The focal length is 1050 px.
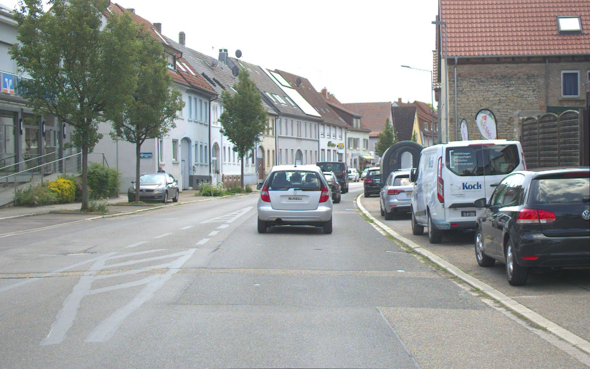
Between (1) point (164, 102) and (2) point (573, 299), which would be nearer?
(2) point (573, 299)

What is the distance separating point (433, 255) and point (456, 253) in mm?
757

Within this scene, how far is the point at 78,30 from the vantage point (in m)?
38.5

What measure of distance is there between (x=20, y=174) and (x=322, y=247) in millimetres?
28185

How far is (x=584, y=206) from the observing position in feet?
41.8

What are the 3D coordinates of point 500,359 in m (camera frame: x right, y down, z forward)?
(1.69, 1.45, 8.58)

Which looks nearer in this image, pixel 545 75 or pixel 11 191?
pixel 11 191

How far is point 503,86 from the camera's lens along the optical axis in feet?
177

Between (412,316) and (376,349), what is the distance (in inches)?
82.4

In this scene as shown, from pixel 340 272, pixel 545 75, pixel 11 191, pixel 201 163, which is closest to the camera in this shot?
pixel 340 272

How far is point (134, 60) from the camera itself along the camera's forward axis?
3913cm

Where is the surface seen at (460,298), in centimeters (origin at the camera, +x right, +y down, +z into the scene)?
(206, 143, 1294)

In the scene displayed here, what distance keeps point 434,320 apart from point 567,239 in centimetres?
275

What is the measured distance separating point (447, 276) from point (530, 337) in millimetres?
5830

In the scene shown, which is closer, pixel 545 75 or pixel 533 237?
pixel 533 237

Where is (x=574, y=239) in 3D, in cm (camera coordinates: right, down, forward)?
(341, 71, 1274)

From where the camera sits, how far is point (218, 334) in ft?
31.5

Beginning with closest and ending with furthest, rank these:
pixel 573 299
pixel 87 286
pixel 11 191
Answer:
1. pixel 573 299
2. pixel 87 286
3. pixel 11 191

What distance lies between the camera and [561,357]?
8.85m

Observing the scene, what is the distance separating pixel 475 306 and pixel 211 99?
2427 inches

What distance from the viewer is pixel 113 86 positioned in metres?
40.1

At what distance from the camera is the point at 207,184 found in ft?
207

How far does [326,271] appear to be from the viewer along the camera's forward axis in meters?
16.0
